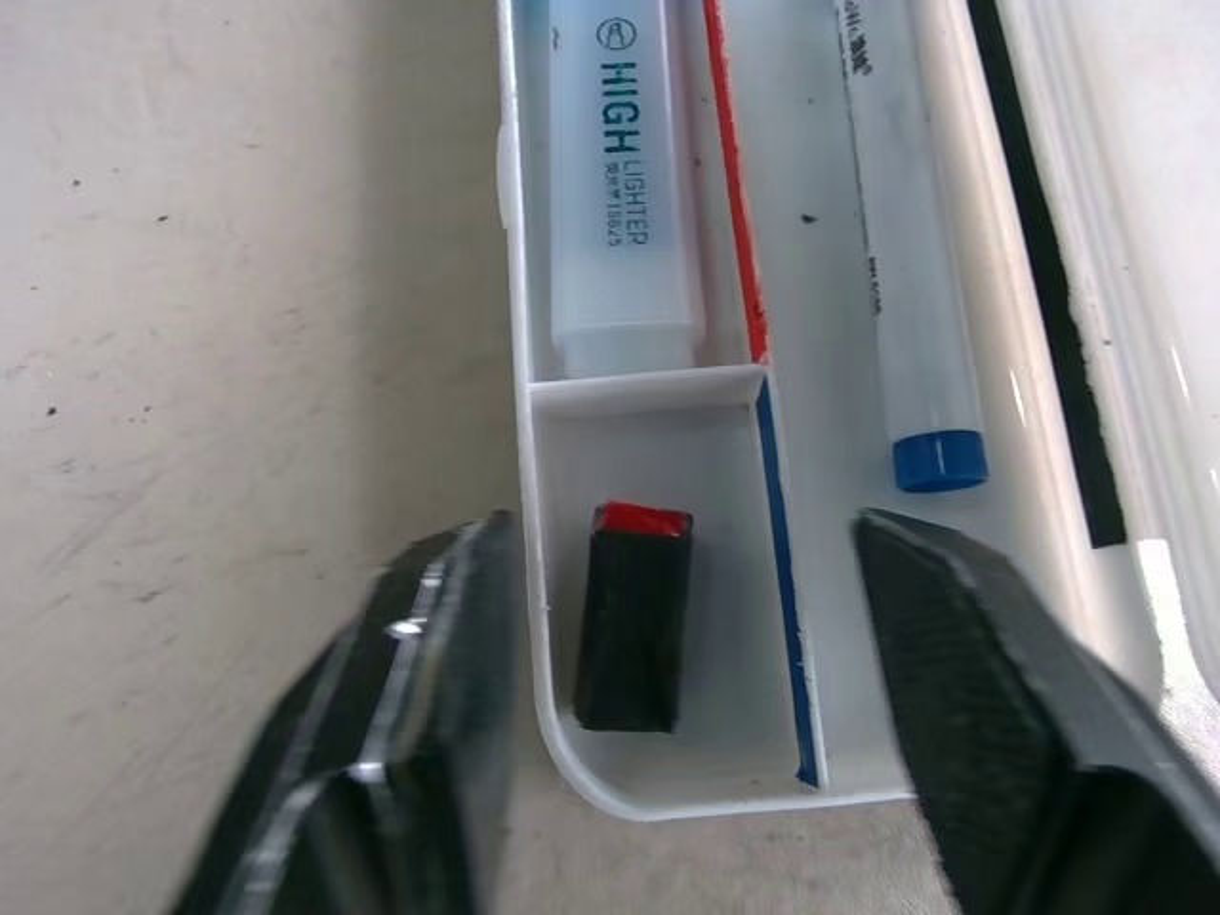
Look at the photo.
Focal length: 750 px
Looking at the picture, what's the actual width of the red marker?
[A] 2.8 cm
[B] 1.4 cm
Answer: [B]
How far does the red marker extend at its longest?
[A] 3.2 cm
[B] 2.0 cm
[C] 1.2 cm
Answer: [A]
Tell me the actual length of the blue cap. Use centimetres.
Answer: 1.3 cm
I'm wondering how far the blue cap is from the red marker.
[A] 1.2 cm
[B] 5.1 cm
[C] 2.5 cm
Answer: [B]
